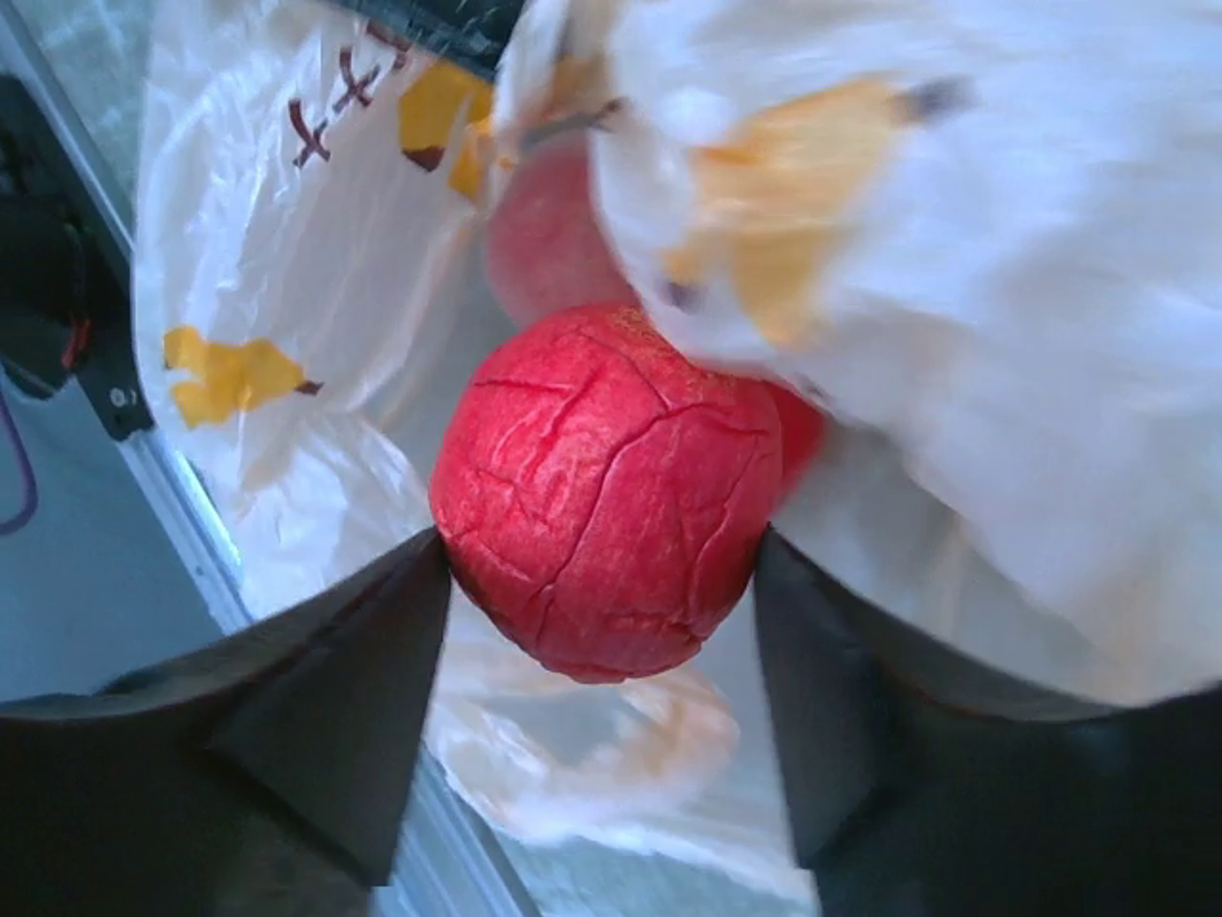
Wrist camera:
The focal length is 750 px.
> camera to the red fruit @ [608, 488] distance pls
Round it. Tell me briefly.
The camera sees the red fruit @ [608, 488] at a depth of 12 cm.
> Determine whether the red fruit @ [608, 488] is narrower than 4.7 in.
Yes
